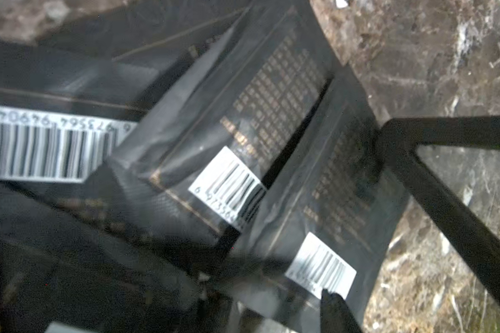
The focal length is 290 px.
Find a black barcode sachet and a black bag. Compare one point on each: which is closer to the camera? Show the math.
Black barcode sachet: pixel (26, 145), depth ~ 6.8 cm
Black bag: pixel (314, 244), depth ~ 10.5 cm
Depths: 6.8 < 10.5
Closer: black barcode sachet
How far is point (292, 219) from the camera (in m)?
0.10
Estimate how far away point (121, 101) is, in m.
0.08
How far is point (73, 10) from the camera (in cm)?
7.8
